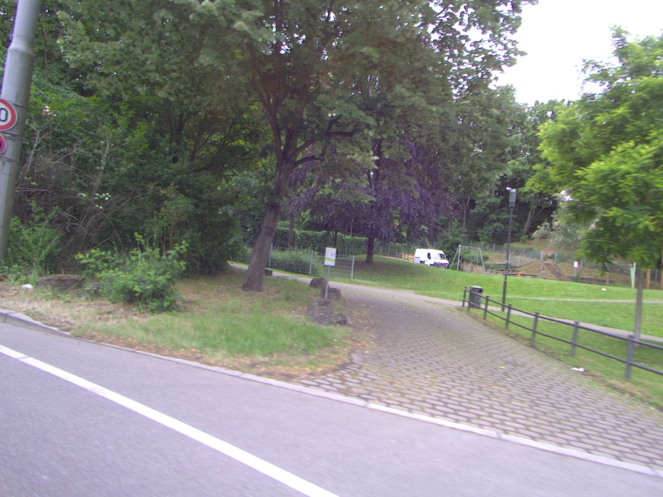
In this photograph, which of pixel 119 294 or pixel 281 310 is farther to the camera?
pixel 281 310

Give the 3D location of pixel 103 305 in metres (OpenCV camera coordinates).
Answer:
(-3.80, 0.93, 7.02)

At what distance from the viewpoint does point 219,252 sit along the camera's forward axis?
13.6m

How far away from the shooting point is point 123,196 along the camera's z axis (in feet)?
41.2

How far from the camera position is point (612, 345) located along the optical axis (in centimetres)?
982

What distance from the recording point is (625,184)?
778 centimetres

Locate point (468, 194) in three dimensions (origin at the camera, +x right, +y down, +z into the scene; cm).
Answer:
(336, -128, 986)

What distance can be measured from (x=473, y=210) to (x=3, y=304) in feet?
212

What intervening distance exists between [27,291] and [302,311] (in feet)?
16.8

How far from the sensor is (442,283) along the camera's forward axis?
25244mm

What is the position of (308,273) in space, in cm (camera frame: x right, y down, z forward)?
(-129, 138, 2281)

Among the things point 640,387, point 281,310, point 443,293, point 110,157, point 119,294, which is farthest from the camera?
point 443,293

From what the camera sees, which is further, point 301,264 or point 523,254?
point 523,254

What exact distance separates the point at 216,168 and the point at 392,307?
8409 mm

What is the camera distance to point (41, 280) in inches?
297

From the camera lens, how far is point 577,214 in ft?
33.6

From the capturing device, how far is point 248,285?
11.4 meters

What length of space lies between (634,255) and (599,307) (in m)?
12.4

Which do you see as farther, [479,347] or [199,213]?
[199,213]

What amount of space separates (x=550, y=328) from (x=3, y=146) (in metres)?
14.0

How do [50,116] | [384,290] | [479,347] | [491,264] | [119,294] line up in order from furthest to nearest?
[491,264]
[384,290]
[50,116]
[479,347]
[119,294]

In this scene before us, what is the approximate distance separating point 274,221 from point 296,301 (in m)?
2.28

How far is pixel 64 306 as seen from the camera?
6884 mm
